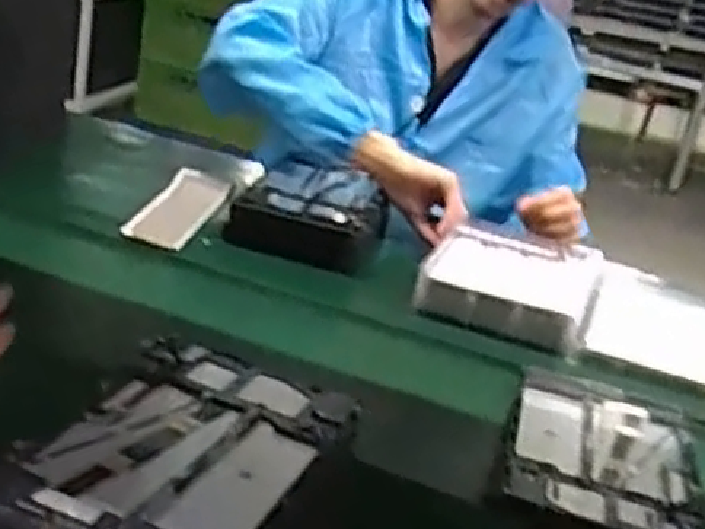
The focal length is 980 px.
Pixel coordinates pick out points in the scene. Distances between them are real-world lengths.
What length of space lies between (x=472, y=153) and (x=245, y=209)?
555mm

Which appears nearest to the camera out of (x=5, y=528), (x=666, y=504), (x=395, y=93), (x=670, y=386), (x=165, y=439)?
(x=5, y=528)

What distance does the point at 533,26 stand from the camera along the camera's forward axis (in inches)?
60.59

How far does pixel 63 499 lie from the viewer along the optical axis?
49.3 cm

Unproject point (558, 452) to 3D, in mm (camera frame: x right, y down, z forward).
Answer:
(165, 152, 803)

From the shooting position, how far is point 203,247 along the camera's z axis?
1.17 meters

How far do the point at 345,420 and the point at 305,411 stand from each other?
0.03 meters

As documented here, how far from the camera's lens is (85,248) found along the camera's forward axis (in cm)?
111.6

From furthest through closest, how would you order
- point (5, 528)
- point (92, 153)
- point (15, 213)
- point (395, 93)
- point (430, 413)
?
point (395, 93)
point (92, 153)
point (15, 213)
point (430, 413)
point (5, 528)

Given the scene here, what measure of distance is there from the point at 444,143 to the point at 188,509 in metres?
1.13

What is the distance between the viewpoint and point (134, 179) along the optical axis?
4.447ft

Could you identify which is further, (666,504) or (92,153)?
(92,153)

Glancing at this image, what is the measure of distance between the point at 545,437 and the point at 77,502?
436 millimetres

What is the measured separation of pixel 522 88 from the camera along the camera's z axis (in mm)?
1567

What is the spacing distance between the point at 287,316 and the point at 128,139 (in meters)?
0.55

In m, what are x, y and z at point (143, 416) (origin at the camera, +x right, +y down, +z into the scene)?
(-0.128, 0.093, 0.589)

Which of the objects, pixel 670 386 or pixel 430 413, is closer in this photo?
pixel 430 413

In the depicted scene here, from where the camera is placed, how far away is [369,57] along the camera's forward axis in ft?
5.02

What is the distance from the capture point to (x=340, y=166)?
1.33 meters

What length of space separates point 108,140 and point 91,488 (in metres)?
1.00

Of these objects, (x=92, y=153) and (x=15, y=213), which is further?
(x=92, y=153)

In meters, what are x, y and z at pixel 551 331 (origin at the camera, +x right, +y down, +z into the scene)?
(0.206, 0.072, 1.060)

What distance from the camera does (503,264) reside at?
115.4 centimetres
